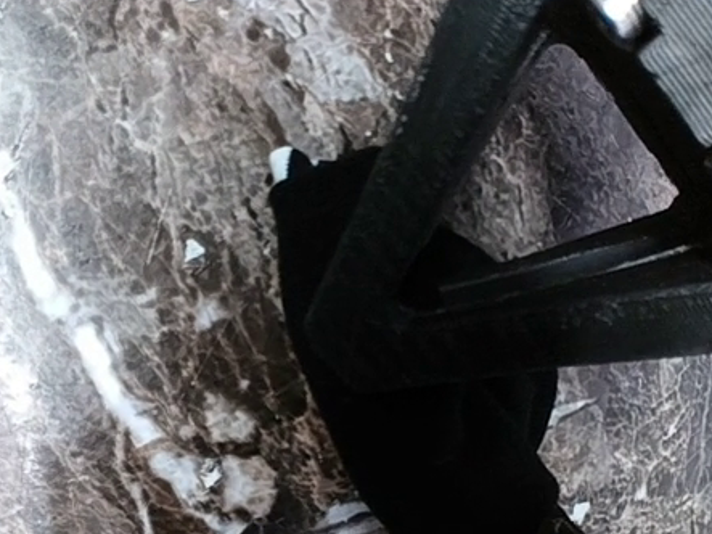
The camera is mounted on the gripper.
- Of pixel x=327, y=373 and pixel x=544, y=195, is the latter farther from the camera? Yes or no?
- yes
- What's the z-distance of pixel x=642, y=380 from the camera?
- ~13.3 cm
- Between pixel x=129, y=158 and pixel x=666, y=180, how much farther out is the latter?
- ~4.4 cm
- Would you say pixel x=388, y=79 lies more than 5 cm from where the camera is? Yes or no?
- yes
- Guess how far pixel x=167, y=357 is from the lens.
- ~9.3 cm
